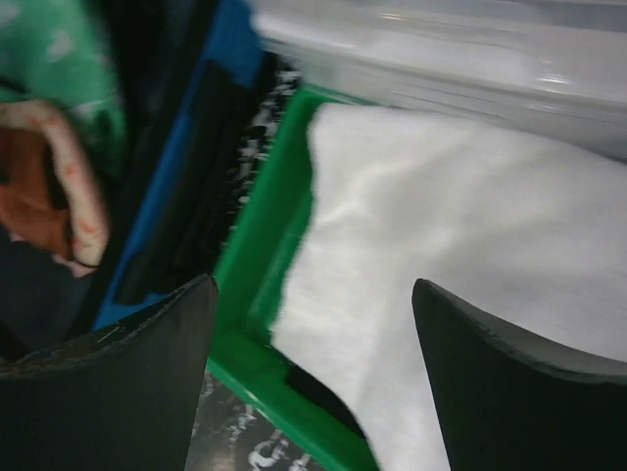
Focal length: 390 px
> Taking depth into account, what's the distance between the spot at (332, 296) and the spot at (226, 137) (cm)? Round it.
18
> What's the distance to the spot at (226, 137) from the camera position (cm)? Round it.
36
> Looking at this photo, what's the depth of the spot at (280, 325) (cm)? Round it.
32
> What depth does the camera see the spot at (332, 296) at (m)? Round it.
0.30
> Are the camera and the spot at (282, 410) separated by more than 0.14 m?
yes
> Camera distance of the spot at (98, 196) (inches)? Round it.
14
